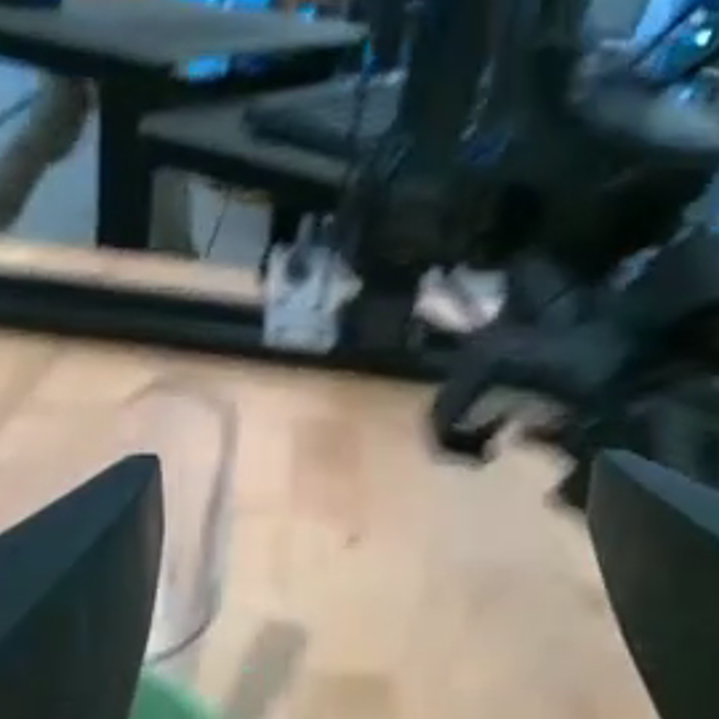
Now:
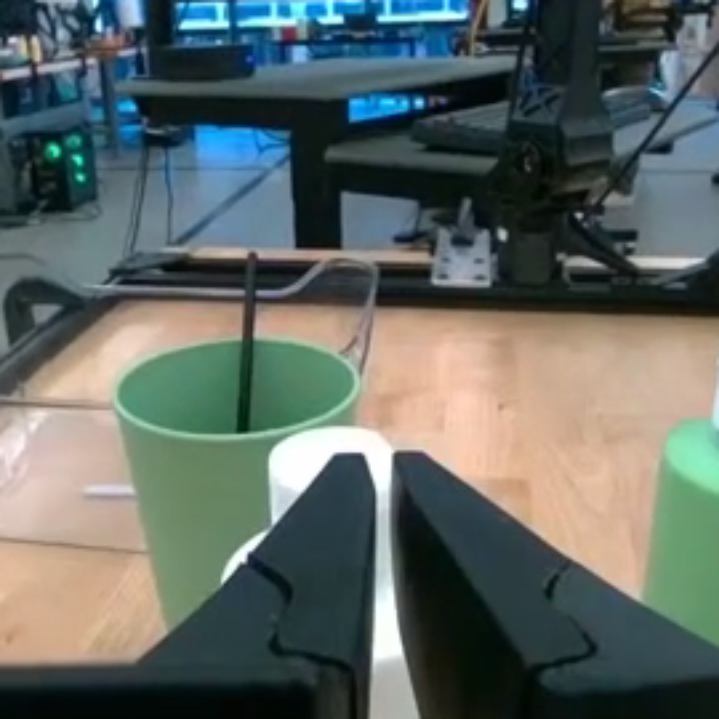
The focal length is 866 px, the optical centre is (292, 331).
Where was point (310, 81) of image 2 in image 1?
[126, 27]
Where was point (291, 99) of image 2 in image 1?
[106, 57]
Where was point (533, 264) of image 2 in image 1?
[385, 325]
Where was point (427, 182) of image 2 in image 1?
[258, 175]
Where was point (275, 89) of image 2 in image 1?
[87, 34]
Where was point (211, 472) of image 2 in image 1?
out of view
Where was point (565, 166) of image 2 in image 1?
[433, 228]
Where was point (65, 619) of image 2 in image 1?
out of view
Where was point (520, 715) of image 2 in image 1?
on the gripper
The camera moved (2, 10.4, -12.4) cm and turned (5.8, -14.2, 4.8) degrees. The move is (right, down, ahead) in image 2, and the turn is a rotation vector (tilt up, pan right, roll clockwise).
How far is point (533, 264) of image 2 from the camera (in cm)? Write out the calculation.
Match in image 1: (385, 325)
Lens distortion: small
Without the rotation = (385, 325) rotated by (-5.8, 14.2, -4.8) degrees = (617, 398)
Shift in y = 398 - 264 = 134 px
Pixels from centre = 398 - 331 = 67 px
Depth = (focal length * move down - pixels from centre * move ahead) / shift = (866 * 10.4 - 67 * (-12.4)) / 134 = (9006.4 - (-830.8)) / 134 = 9837.2 / 134 = 73.4 cm
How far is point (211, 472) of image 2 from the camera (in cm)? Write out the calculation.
Match in image 1: out of view, so can't triangulate
Depth: about 26.9 cm
